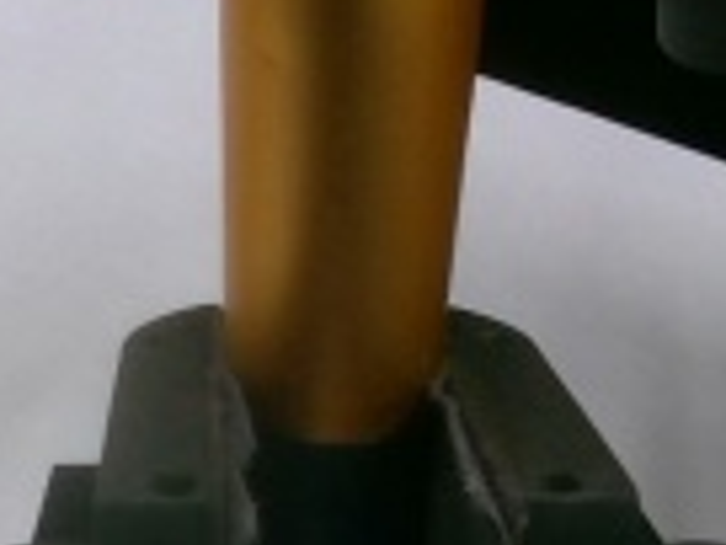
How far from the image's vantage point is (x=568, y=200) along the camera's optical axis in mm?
440

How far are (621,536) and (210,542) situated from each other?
0.026 meters

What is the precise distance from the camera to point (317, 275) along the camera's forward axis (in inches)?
3.30

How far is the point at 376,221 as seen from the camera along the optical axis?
8.3cm

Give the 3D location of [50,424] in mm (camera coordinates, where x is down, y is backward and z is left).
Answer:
(35, -262, 73)

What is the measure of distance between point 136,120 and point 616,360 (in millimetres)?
178

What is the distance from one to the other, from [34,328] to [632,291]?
0.666ft

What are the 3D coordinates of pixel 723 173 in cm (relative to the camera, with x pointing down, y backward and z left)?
(-4.0, -50.5, -14.6)

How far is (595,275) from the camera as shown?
0.396m

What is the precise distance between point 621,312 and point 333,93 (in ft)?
1.031

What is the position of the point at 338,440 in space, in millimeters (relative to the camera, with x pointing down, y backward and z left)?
(13, -89, 2)

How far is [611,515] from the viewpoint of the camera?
7.5 cm

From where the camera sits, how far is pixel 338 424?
0.089 m

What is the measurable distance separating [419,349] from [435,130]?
0.017m

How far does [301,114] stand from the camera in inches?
3.13

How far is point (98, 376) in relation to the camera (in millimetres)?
282

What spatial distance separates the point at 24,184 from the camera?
0.345 m

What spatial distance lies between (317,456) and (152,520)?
19 mm
